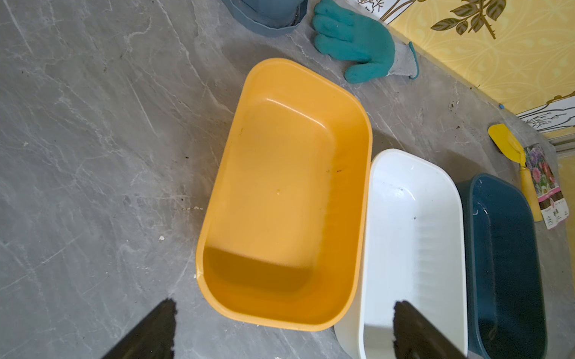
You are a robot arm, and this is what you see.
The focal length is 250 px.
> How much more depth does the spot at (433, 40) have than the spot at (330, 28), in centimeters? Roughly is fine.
Just about 14 centimeters.
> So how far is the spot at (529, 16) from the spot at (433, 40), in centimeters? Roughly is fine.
Roughly 14 centimeters.
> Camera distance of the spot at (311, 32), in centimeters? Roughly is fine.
I'd estimate 38 centimeters.
